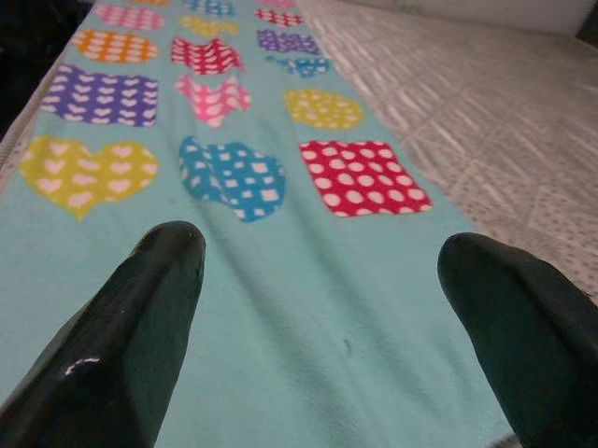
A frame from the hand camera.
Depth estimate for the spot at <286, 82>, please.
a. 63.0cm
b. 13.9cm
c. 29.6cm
a
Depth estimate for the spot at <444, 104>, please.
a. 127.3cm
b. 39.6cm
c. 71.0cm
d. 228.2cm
c
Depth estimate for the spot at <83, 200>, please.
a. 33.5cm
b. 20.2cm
a
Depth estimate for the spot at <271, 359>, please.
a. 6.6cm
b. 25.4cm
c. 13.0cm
b
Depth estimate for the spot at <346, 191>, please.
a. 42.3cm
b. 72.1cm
a
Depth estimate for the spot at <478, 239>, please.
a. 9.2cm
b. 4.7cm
a
